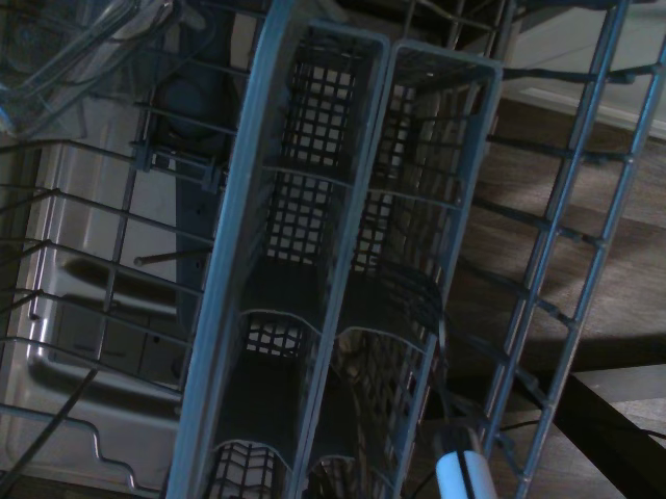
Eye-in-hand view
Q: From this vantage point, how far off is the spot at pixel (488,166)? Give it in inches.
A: 40.4 in.
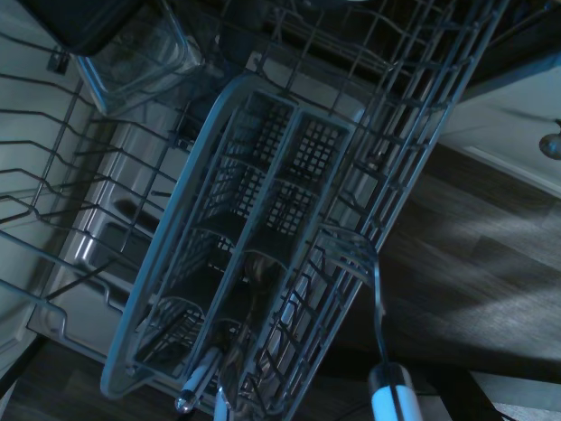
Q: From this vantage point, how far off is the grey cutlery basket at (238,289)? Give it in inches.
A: 18.8 in.
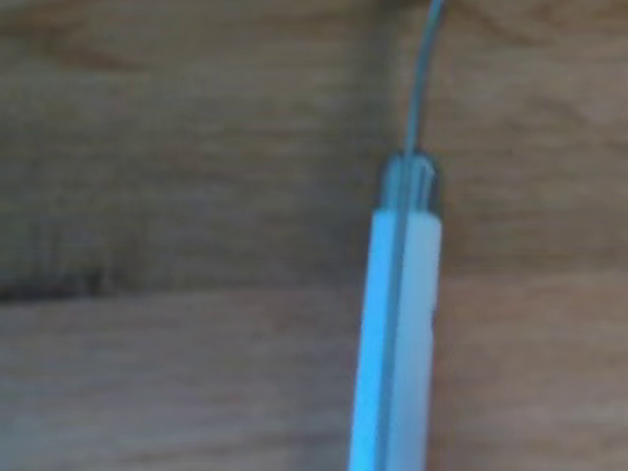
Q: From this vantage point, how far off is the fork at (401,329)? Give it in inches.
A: 7.9 in.
